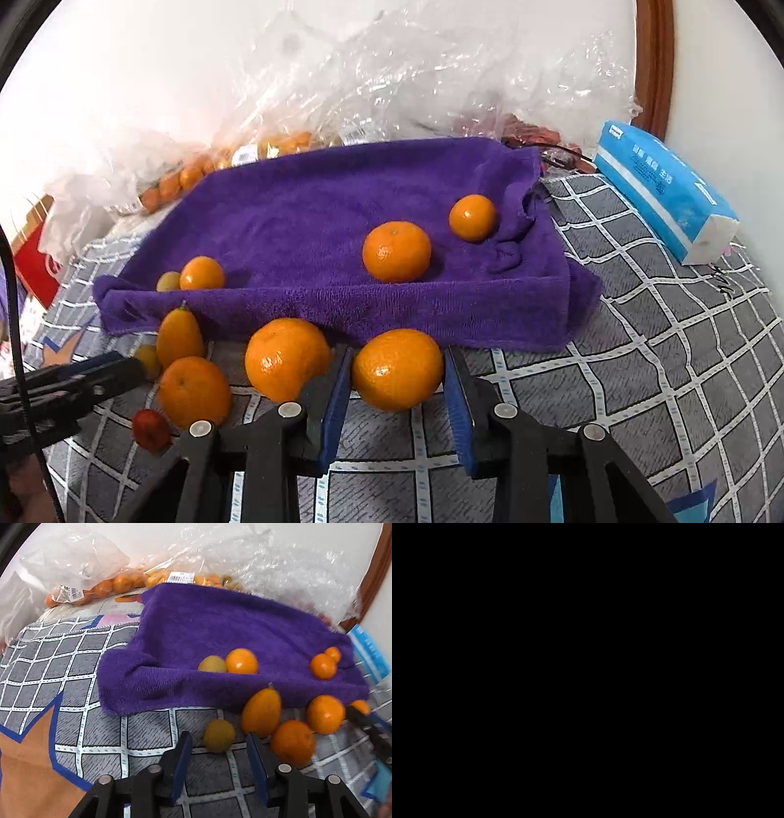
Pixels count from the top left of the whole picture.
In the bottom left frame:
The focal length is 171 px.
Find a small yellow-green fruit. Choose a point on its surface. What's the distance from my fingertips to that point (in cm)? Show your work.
Where the fingertips would meet: at (218, 737), depth ≈ 13.1 cm
Small yellow-green fruit: at (219, 735), depth ≈ 12.0 cm
Forward = object depth − fingertip depth = 12.0 − 13.1 = -1.1 cm
Right of the fingertips ≈ 0.1 cm
Down from the fingertips ≈ -0.4 cm
Total distance = √(forward² + right² + down²) = √((-1.1)² + 0.1² + (-0.4)²) = 1.2 cm
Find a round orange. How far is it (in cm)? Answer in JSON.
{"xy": [293, 743], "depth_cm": 11.6}
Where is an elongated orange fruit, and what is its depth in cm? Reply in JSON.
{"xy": [261, 712], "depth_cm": 12.6}
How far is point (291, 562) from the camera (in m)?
0.248
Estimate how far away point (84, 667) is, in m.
0.139
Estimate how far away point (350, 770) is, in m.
0.138
